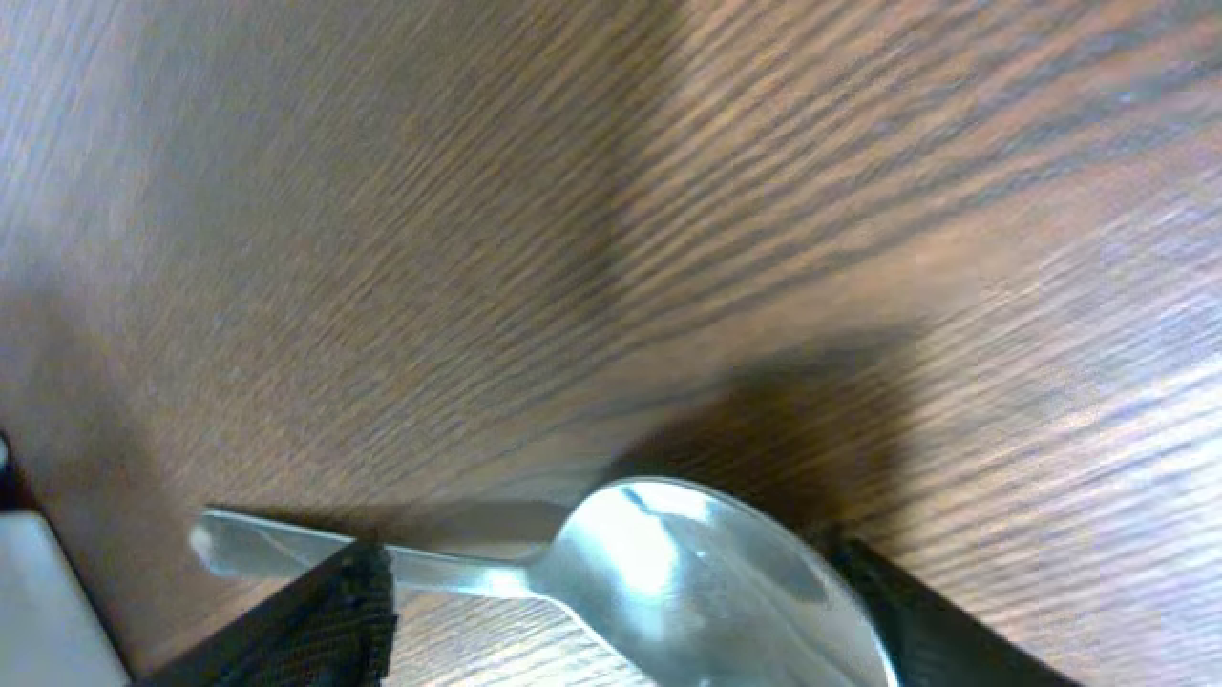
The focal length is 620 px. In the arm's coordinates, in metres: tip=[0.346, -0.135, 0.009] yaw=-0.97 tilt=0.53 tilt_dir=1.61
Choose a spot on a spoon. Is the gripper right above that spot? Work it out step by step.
Spoon: at (669, 562)
Spot straight below the gripper: (637, 534)
Offset right in the image ≈ 0.006 m
Offset up in the image ≈ -0.004 m
Image right, in the arm's axes = (cos(yaw), sin(yaw)) = (cos(-0.97), sin(-0.97)) = (0.565, -0.825)
Image up, in the arm's axes = (-sin(yaw), cos(yaw)) = (0.825, 0.565)
Move = offset right × image right + offset up × image up = 0.006 × (0.565, -0.825) + (-0.004) × (0.825, 0.565) = (0.000, -0.007) m
New position = tip + move = (0.346, -0.135) + (0.000, -0.007) = (0.346, -0.142) m
Distance to move = √(0.000² + (-0.007)²) = 0.007 m
Lined up (within 0.02 m)? 0.007 < 0.02, so yes
